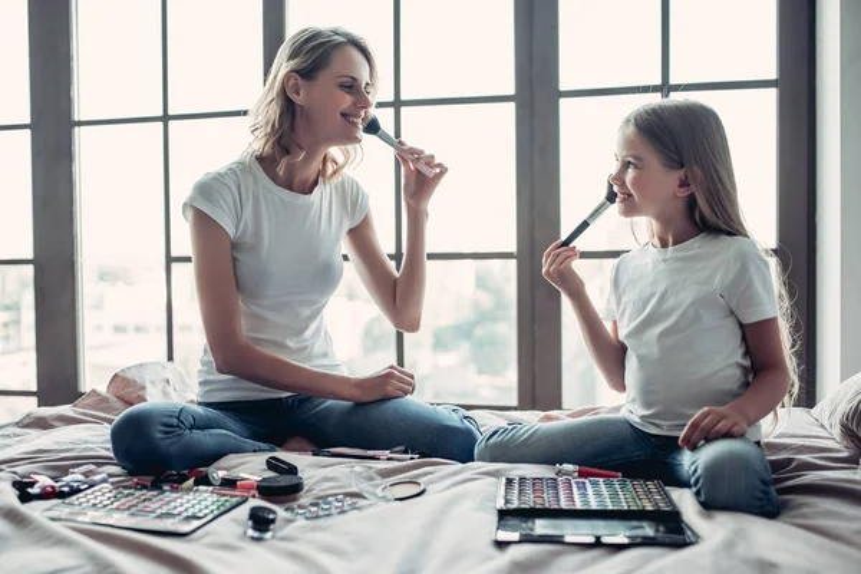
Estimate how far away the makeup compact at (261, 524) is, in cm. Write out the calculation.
Edges: (261, 505), (261, 540)
Physical span ≈ 4.0 cm
Span in pixels = 540 - 505 = 35 px
Focal length ≈ 750 px
Depth = focal length * physical span / span in pixels = 750 * 4.0 / 35 = 85.7 cm
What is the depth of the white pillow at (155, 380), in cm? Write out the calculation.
Edges: (105, 390), (193, 386)
Physical span ≈ 19.1 cm
Span in pixels = sqrt((193 - 105)^2 + (390 - 386)^2) = 88 px
Depth = focal length * physical span / span in pixels = 750 * 19.1 / 88 = 162.8 cm
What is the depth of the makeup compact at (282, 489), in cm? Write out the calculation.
Edges: (255, 489), (304, 488)
Physical span ≈ 6.3 cm
Span in pixels = sqrt((304 - 255)^2 + (489 - 488)^2) = 49 px
Depth = focal length * physical span / span in pixels = 750 * 6.3 / 49 = 96.4 cm
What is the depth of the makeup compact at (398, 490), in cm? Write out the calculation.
Edges: (377, 494), (425, 486)
Physical span ≈ 6.5 cm
Span in pixels = sqrt((425 - 377)^2 + (494 - 486)^2) = 49 px
Depth = focal length * physical span / span in pixels = 750 * 6.5 / 49 = 99.5 cm
